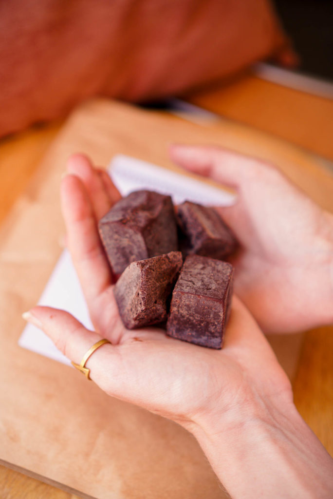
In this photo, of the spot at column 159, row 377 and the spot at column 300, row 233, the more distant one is the spot at column 300, row 233.
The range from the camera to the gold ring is 0.290 meters.
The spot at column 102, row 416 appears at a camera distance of 0.348 meters.
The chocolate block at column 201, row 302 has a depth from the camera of 0.306 meters.
